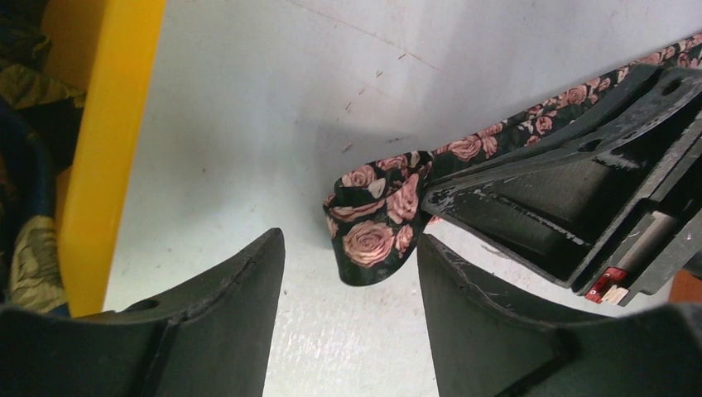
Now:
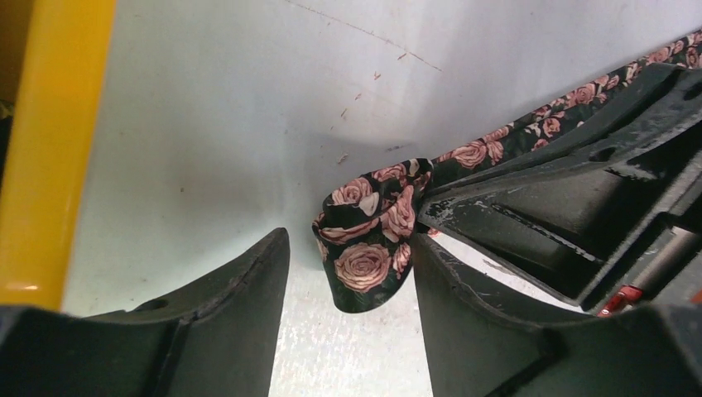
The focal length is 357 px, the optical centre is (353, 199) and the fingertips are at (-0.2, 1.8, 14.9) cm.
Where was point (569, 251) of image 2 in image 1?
[560, 235]
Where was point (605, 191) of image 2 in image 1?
[593, 180]
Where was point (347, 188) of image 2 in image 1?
[354, 173]
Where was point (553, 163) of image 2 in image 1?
[546, 154]
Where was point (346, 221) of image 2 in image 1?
[356, 201]
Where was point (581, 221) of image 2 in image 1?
[572, 209]
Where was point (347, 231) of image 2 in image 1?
[356, 210]
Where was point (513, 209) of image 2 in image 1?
[509, 197]
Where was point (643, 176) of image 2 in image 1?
[626, 165]
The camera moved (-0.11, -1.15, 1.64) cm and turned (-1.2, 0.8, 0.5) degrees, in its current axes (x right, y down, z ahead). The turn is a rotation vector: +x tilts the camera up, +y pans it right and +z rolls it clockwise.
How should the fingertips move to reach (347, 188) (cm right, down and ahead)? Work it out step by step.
Match in image 1: (354, 173)
Lens distortion: small
Without the rotation = (354, 173) rotated by (1.2, -0.8, -0.5) degrees = (349, 165)
Disparity in y = 165 - 188 = -23 px
Pixels from centre = 165 - 199 = -34 px
Depth = (focal length · move down - pixels from centre · move ahead) / disparity = (357 · (-1.15) - (-34) · 1.64) / (-23) = (-410.55 - (-55.76)) / (-23) = -354.79 / (-23) = 15.4 cm
Right of the camera = (x - centre x) · depth / focal length = (347 - 353) · 15.4 / 357 = -0.3 cm
Down from the camera = (y - centre y) · depth / focal length = (188 - 199) · 15.4 / 357 = -0.5 cm
From the fingertips = (right, down, depth) - fingertips = (-0.3, -0.5, 15.4) - (-0.2, 1.8, 14.9) = (-0.1, -2.3, 0.5) cm
If I closed now, would that point be between the fingertips? no
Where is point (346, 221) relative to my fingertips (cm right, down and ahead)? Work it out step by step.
Match in image 1: (356, 201)
Lens distortion: small
Without the rotation = (356, 201) rotated by (1.2, -0.8, -0.5) degrees = (351, 194)
Disparity in y = 194 - 221 = -27 px
Pixels from centre = 194 - 199 = -5 px
Depth = (focal length · move down - pixels from centre · move ahead) / disparity = (357 · (-1.15) - (-5) · 1.64) / (-27) = (-410.55 - (-8.2)) / (-27) = -402.35 / (-27) = 14.9 cm
Right of the camera = (x - centre x) · depth / focal length = (346 - 353) · 14.9 / 357 = -0.3 cm
Down from the camera = (y - centre y) · depth / focal length = (221 - 199) · 14.9 / 357 = 0.9 cm
From the fingertips = (right, down, depth) - fingertips = (-0.3, 0.9, 14.9) - (-0.2, 1.8, 14.9) = (-0.1, -0.9, 0.0) cm
If I closed now, would that point be between the fingertips? maybe
